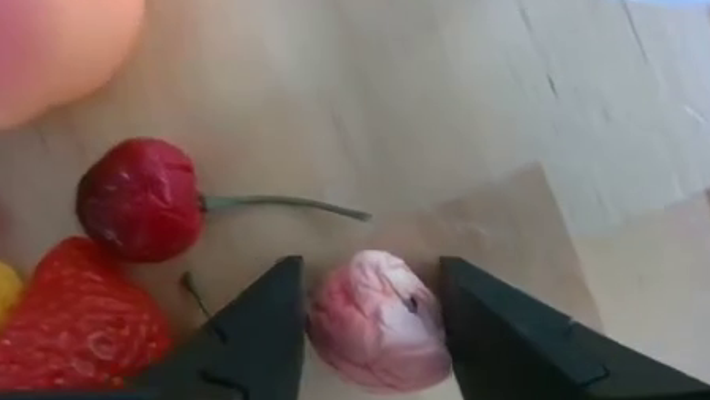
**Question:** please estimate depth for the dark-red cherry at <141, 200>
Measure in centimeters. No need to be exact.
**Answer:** ~9 cm

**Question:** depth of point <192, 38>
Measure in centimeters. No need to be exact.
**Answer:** ~10 cm

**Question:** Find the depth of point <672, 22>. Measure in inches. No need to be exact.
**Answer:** ~4 in

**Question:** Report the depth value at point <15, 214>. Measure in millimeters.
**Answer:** ~106 mm

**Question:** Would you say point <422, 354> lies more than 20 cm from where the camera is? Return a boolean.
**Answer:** False

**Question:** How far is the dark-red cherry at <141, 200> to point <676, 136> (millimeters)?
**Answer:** ~109 mm

